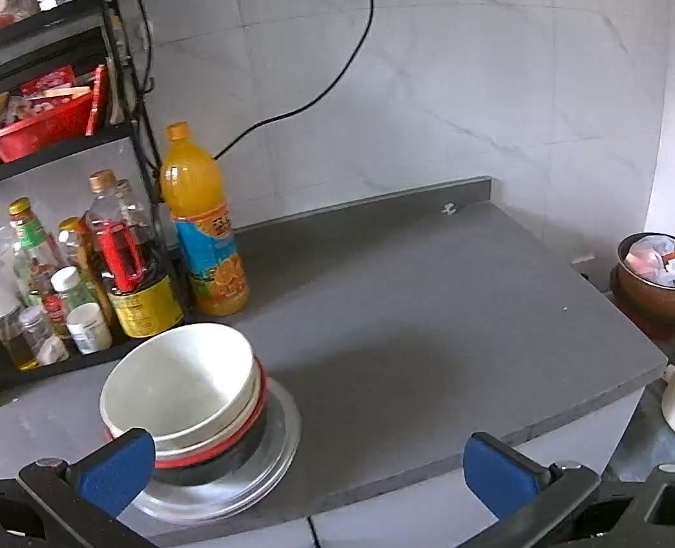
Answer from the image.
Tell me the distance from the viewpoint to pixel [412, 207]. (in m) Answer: Around 0.888 meters.
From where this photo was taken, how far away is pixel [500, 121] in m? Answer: Approximately 0.868 meters.
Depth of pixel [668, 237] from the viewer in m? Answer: About 0.932 meters from the camera.
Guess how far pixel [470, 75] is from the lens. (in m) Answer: About 0.803 meters from the camera.
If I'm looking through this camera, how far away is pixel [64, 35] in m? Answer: I'd estimate 0.567 meters.
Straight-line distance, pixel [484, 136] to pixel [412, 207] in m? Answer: About 0.204 meters, straight-line.
